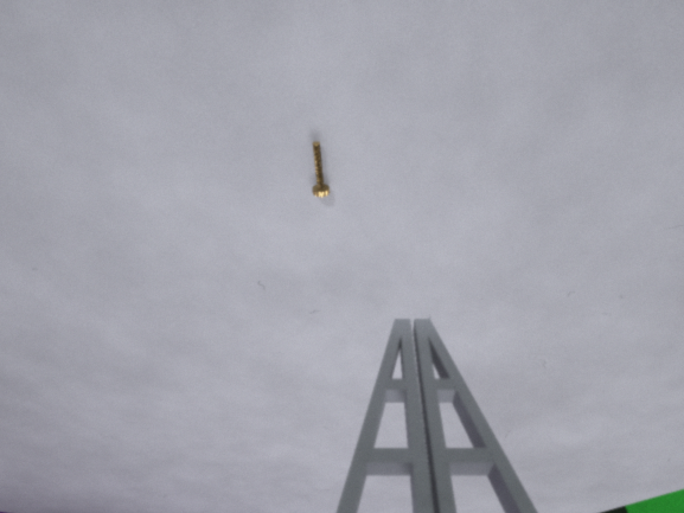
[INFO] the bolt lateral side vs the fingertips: Left
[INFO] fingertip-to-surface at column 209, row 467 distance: 14.9 in
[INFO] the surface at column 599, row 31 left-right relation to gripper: Right
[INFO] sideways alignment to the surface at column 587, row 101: 2.7 in right
